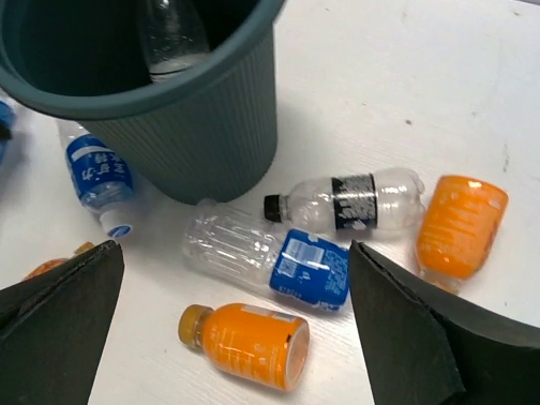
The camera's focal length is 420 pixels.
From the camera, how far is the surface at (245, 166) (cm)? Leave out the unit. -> 42.1
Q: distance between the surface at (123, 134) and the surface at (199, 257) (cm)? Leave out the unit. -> 15.5
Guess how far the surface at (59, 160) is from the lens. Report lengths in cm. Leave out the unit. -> 52.6
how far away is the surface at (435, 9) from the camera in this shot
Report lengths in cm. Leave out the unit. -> 54.7
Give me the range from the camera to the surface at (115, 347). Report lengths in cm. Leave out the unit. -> 43.1
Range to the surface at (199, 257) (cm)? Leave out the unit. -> 41.2
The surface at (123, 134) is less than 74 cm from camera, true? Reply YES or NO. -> YES
